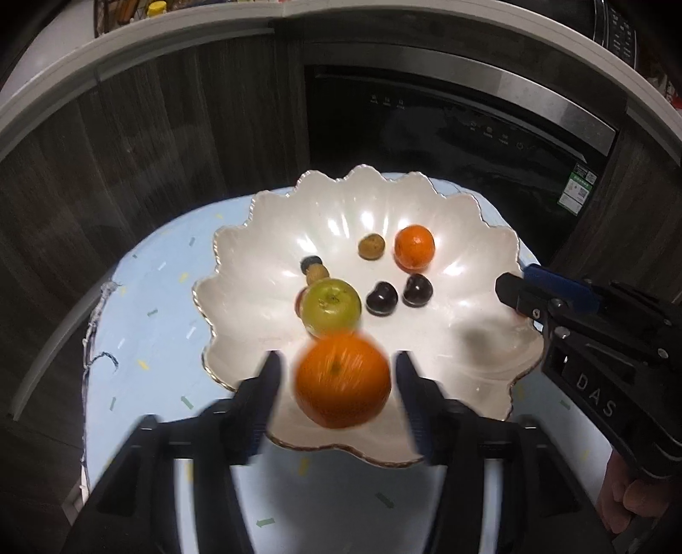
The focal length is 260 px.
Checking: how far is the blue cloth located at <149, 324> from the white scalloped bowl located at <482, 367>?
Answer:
approximately 324 mm
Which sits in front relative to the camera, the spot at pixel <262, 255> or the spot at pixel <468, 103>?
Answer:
the spot at pixel <262, 255>
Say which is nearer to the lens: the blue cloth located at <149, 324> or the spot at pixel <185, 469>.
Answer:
the spot at pixel <185, 469>
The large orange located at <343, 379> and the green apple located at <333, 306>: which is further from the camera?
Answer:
the green apple
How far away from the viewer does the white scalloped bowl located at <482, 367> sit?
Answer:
approximately 179 mm
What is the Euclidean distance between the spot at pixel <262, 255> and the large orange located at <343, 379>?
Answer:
approximately 186 mm
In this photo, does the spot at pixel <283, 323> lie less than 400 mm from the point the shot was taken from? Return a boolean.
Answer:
true
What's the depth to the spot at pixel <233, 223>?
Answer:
approximately 326 mm
